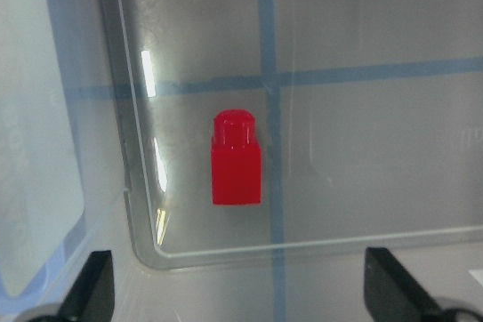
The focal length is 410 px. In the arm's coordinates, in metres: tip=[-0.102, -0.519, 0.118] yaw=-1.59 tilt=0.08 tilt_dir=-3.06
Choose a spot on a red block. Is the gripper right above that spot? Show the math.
Red block: at (236, 152)
Spot straight below the gripper: (224, 173)
Offset right in the picture ≈ 0.008 m
Offset up in the picture ≈ 0.013 m
Picture right, in the arm's axes = (cos(yaw), sin(yaw)) = (cos(-1.59), sin(-1.59)) = (-0.019, -1.000)
Picture up, in the arm's axes = (-sin(yaw), cos(yaw)) = (1.000, -0.019)
Move = offset right * picture right + offset up * picture up = 0.008 * (-0.019, -1.000) + 0.013 * (1.000, -0.019) = (0.013, -0.008) m
Target = tip + move = (-0.102, -0.519) + (0.013, -0.008) = (-0.089, -0.527) m
Length of the move = sqrt(0.013^2 + (-0.008)^2) = 0.015 m
Lined up (within 0.02 m)? 0.015 < 0.02, so yes
